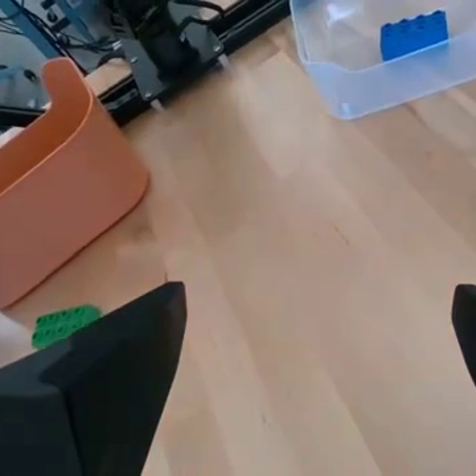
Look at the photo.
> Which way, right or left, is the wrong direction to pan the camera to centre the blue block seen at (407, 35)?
left
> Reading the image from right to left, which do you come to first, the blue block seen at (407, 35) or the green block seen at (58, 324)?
the blue block
